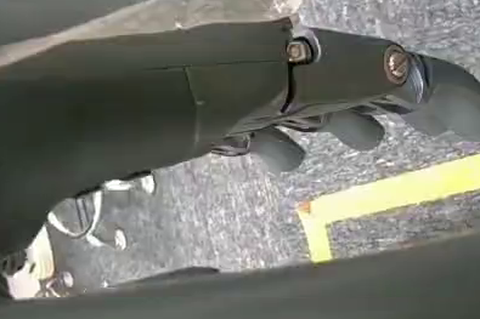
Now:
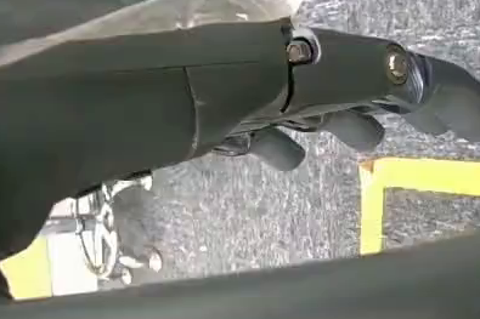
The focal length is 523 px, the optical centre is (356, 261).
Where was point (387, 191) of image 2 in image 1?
[328, 227]
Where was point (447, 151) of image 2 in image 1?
[370, 174]
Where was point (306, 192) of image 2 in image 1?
[257, 251]
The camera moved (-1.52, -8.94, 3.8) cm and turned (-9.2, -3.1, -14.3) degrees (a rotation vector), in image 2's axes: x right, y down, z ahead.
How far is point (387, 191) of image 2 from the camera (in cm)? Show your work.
In image 1: (328, 227)
Lens distortion: small
Corrected for the turn = (328, 227) rotated by (9.2, 3.1, 14.3) degrees = (376, 139)
Disparity in y = 139 − 191 = -52 px
Pixels from centre = 139 − 261 = -122 px
Depth = (focal length × move down − pixels from centre × move ahead) / disparity = (523 × (-8.94) − (-122) × 3.8) / (-52) = (-4675.62 − (-463.6)) / (-52) = -4212.02 / (-52) = 81.0 cm
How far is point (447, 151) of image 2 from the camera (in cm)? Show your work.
In image 1: (370, 174)
Lens distortion: small
Corrected for the turn = (370, 174) rotated by (9.2, 3.1, 14.3) degrees = (432, 95)
Disparity in y = 95 − 151 = -56 px
Pixels from centre = 95 − 261 = -166 px
Depth = (focal length × move down − pixels from centre × move ahead) / disparity = (523 × (-8.94) − (-166) × 3.8) / (-56) = (-4675.62 − (-630.8)) / (-56) = -4044.82 / (-56) = 72.2 cm
